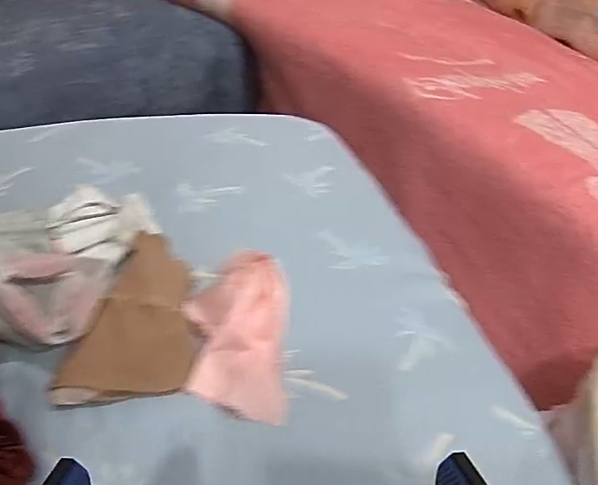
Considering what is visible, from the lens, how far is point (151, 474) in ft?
0.736

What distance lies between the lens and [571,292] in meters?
0.444

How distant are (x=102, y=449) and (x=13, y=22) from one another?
29.37 inches

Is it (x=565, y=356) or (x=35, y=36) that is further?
(x=35, y=36)

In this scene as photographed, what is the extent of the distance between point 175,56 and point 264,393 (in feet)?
1.828

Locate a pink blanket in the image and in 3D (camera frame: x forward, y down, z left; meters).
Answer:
(556, 202), at (0.445, -0.042, -0.234)

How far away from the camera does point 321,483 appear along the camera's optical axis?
0.238 meters

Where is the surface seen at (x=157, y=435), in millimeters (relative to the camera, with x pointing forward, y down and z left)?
(241, 93, 69)

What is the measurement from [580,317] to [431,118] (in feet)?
0.797

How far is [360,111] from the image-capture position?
0.598m

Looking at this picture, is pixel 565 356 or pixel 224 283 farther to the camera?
pixel 565 356

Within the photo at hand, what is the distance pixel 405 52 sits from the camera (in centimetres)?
61.9

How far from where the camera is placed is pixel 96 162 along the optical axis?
1.336ft

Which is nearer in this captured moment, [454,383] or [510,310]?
[454,383]

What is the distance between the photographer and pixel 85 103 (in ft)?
1.997

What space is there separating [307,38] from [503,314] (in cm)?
40.3

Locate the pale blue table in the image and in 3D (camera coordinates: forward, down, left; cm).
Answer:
(340, 290), at (34.5, 3.1, -2.7)

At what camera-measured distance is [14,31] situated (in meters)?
0.671

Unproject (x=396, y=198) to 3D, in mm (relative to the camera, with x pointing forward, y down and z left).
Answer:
(589, -51, -109)
